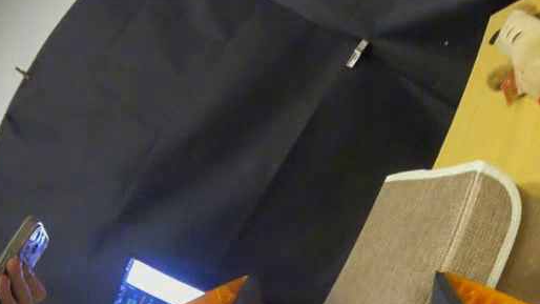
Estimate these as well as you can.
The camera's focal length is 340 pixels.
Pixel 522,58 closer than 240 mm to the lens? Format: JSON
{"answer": false}

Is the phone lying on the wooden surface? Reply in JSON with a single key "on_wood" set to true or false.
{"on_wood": false}

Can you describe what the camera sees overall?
The view is tilted, with a large black cloth backdrop filling most of it and a pale area in the upper left corner. On the right, a tan woven item with a pale border lies by a yellowish wooden surface that has a soft-looking toy on it. Along the bottom are a hand holding a phone, a glowing screen and the orange tips of the gripper.

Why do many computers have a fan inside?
The fan moves air through the computer to keep its parts from overheating.

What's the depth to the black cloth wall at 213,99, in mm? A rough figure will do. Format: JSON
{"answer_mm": 1091}

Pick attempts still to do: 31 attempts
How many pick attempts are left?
There are 31 pick attempts left.

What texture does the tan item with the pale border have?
A coarse, woven texture

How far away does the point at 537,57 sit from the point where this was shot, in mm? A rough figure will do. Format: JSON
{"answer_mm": 373}

